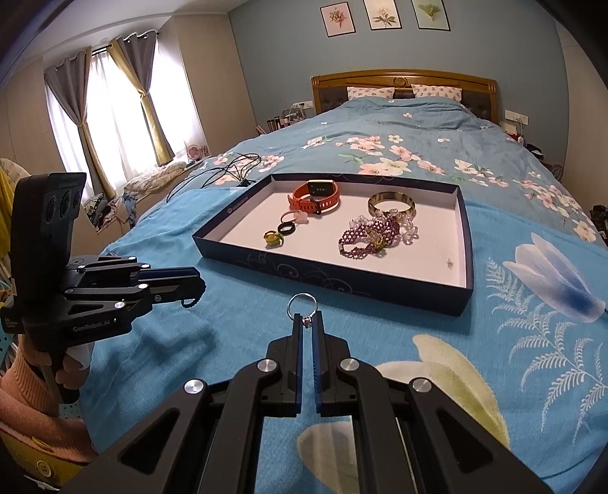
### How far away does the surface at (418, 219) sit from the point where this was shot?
The depth is 253mm.

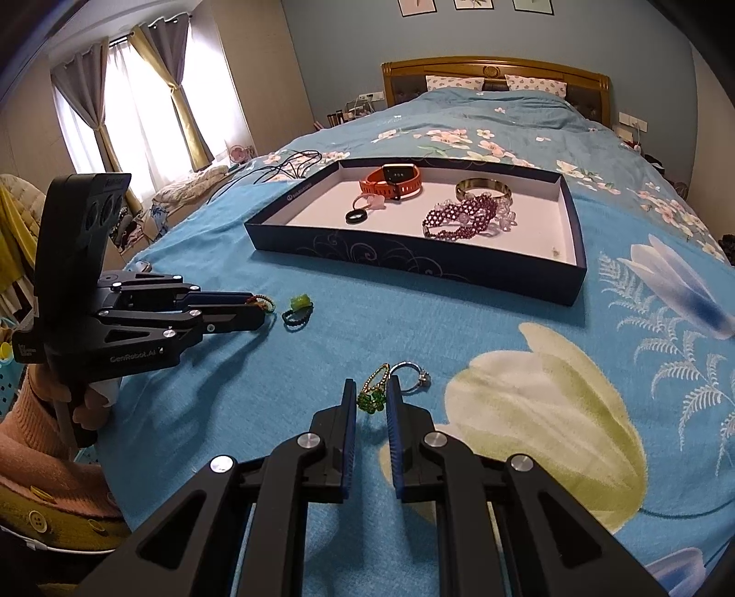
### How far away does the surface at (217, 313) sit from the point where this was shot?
The depth is 160mm.

